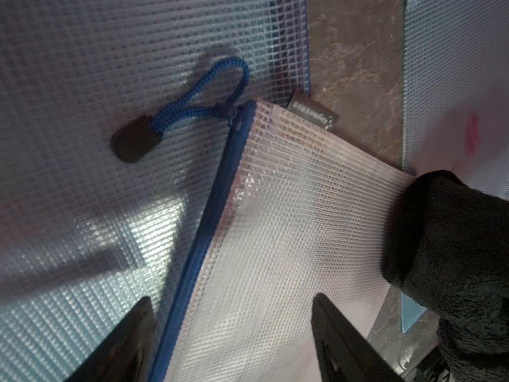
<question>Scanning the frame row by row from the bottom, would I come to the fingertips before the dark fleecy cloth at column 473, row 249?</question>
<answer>yes</answer>
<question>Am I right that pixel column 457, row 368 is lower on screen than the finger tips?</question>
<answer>yes</answer>
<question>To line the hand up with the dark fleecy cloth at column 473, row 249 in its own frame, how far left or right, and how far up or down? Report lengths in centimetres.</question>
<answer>16.5 centimetres to the right / 2.4 centimetres down</answer>
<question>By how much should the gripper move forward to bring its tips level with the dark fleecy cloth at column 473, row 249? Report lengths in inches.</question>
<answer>2.2 inches</answer>
